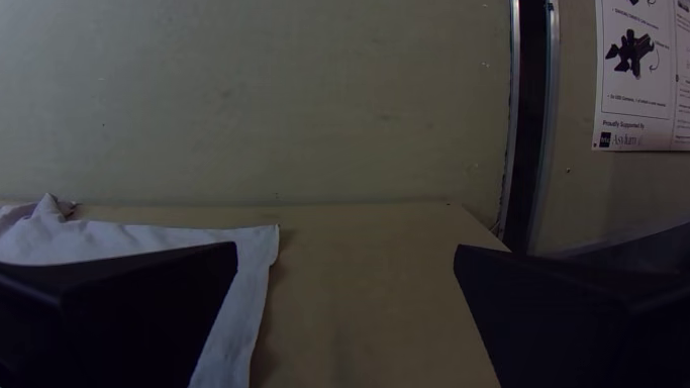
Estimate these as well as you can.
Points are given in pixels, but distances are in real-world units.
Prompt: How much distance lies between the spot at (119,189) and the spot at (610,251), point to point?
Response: About 111.9 centimetres.

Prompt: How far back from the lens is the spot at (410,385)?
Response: About 22.3 centimetres.

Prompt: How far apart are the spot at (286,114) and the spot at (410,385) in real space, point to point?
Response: My estimate is 43.4 centimetres.

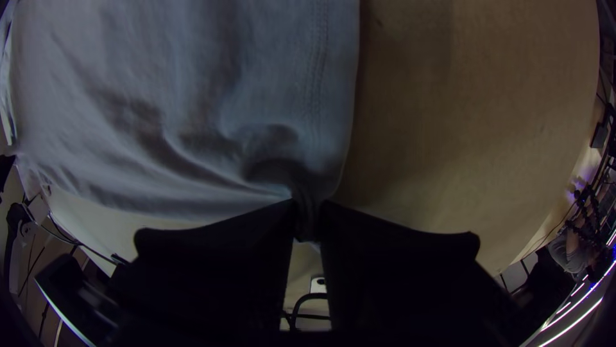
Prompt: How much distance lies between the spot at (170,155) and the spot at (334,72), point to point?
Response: About 8.6 centimetres.

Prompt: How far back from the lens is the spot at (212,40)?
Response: About 6.9 centimetres.

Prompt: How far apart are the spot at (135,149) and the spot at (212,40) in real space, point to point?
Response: My estimate is 7.2 centimetres.

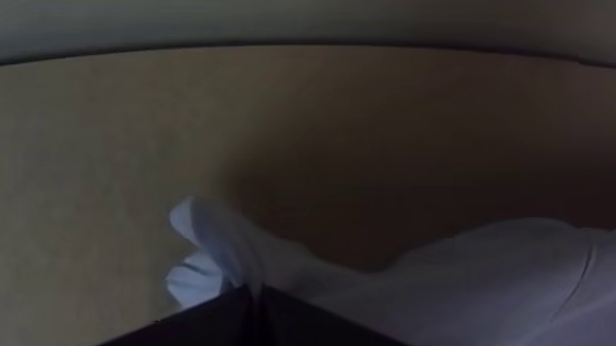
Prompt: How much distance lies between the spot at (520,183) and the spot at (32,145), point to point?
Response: About 31.1 centimetres.

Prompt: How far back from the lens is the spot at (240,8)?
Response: About 28.2 centimetres.

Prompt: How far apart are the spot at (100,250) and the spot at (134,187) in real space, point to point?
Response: My estimate is 4.0 centimetres.

